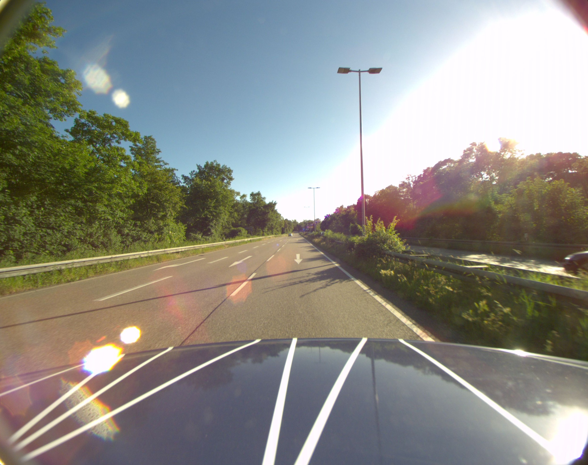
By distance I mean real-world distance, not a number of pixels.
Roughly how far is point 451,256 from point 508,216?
27.7 feet

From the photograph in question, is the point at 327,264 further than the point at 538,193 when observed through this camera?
No

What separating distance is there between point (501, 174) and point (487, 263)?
4243cm

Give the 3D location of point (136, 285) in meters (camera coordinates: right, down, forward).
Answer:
(-5.62, 1.81, 7.30)

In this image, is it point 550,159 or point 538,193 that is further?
point 550,159

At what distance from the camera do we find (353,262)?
941cm

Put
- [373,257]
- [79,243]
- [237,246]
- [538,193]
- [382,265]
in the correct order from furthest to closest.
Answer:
[237,246], [538,193], [79,243], [373,257], [382,265]

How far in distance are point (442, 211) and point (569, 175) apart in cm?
4787

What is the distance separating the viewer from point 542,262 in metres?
10.9

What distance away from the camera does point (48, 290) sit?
23.0ft

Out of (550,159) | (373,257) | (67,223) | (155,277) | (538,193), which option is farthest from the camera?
(550,159)

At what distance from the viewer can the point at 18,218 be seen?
30.3ft

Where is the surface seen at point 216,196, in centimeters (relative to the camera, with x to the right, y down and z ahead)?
(-1116, -548, 2926)

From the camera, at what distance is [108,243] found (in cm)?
1366

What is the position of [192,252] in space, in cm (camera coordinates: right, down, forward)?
(-852, 147, 1722)

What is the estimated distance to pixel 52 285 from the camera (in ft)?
23.8

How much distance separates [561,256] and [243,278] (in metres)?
15.3

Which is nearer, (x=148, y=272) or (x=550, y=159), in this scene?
(x=148, y=272)

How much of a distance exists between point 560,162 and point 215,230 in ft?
254

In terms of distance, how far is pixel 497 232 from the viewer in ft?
57.7

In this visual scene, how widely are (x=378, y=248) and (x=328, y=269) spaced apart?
2229 mm

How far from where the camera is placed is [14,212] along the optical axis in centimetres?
924

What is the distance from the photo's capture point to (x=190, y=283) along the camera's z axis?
7317mm
